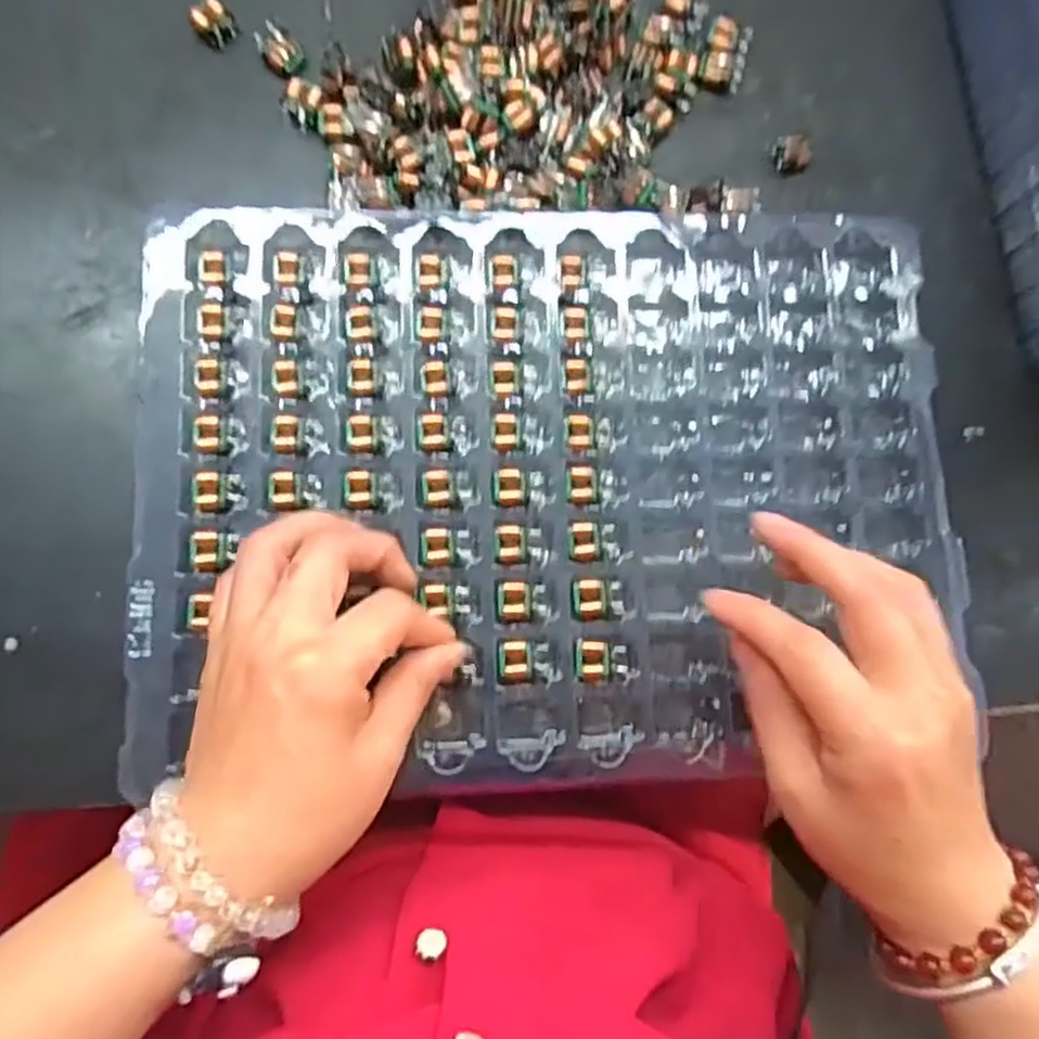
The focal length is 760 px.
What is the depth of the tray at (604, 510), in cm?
31.5
